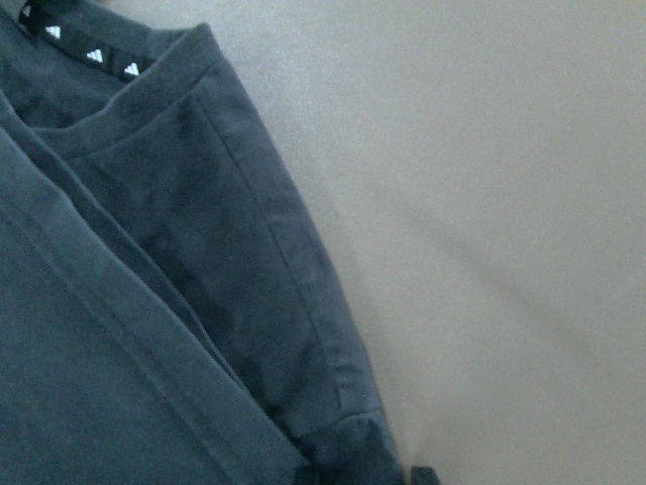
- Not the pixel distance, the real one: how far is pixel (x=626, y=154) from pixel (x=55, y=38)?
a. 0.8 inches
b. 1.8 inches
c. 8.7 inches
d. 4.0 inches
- c. 8.7 inches
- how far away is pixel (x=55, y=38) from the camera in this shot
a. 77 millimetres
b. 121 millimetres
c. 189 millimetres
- c. 189 millimetres
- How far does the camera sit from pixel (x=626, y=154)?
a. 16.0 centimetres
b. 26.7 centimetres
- a. 16.0 centimetres
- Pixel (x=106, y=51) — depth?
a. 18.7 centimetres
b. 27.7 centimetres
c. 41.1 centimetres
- a. 18.7 centimetres
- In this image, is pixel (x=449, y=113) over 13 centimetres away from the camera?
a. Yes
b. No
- a. Yes
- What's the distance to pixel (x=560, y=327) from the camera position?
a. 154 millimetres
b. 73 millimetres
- a. 154 millimetres
